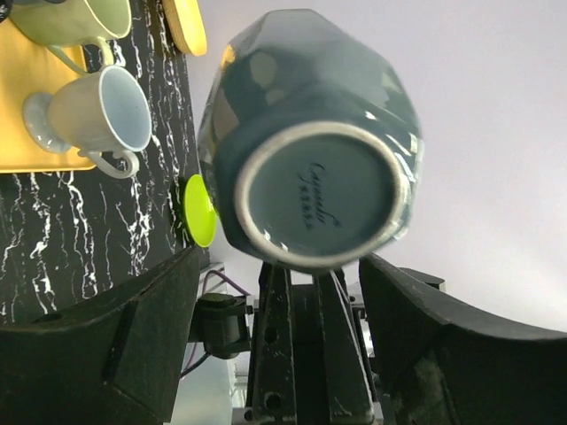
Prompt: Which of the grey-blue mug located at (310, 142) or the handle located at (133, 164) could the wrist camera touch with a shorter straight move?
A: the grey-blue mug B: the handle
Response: A

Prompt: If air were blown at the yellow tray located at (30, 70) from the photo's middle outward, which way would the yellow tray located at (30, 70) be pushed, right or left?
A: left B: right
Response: A

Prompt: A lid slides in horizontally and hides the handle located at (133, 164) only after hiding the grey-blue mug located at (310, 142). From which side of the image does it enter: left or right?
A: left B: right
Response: B

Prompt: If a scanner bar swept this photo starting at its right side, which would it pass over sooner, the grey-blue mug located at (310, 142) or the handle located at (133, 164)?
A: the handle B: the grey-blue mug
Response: B

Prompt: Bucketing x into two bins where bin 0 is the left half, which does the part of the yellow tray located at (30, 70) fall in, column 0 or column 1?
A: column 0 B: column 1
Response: A

